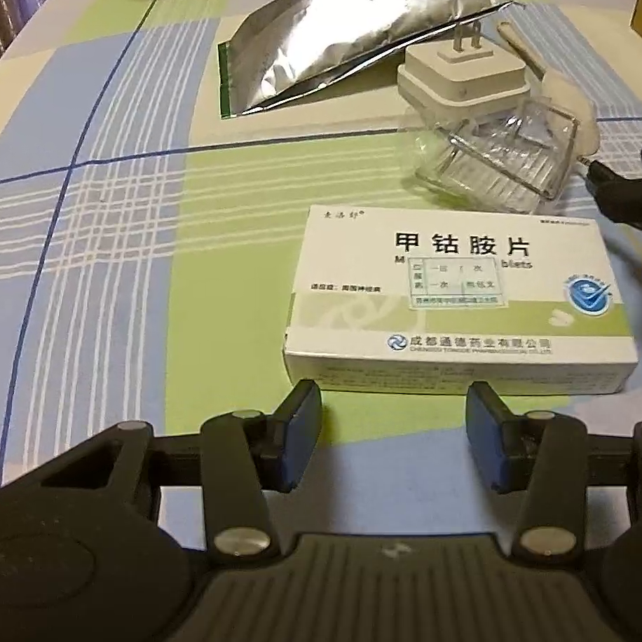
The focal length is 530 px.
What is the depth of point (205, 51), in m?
0.323
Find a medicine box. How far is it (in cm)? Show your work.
Location: (459, 296)
Endpoints: (292, 296), (625, 309)
Span in the image = sqrt((625 - 292)**2 + (309 - 296)**2) = 333 px
Actual span ~ 11.6 cm
Depth = focal length * actual span / span in the image = 530 * 11.6 / 333 = 18.5 cm
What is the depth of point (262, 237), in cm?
22.2
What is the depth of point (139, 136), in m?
0.264
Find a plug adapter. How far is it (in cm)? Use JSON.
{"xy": [462, 83], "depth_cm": 25.4}
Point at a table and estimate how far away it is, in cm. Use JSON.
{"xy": [112, 254], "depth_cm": 21.1}
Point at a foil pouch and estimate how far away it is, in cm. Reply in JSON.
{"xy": [343, 30], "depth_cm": 27.7}
